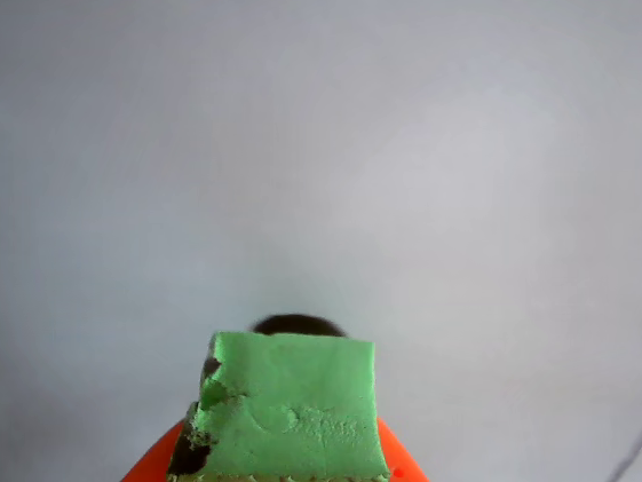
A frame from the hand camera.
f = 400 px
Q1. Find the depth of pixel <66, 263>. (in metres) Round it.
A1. 0.10 m

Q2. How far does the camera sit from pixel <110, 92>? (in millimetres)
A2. 86 mm

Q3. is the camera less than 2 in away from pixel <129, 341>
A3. No

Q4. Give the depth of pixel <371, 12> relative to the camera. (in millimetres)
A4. 81 mm

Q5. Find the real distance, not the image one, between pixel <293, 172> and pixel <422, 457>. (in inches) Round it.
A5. 4 in

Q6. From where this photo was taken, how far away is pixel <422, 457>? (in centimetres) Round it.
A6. 12 cm

